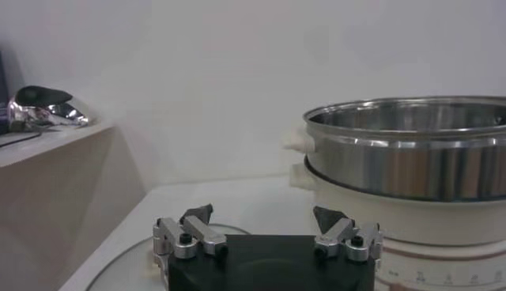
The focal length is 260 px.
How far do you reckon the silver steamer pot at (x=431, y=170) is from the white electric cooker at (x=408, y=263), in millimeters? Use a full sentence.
The distance from the silver steamer pot at (x=431, y=170) to the white electric cooker at (x=408, y=263) is 116mm.
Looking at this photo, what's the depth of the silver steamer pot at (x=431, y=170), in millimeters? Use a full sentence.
Seen from the camera, the silver steamer pot at (x=431, y=170) lies at a depth of 256mm.
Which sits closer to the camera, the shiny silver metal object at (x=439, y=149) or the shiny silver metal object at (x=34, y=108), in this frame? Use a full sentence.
Between the shiny silver metal object at (x=439, y=149) and the shiny silver metal object at (x=34, y=108), the one that comes first in depth is the shiny silver metal object at (x=439, y=149).
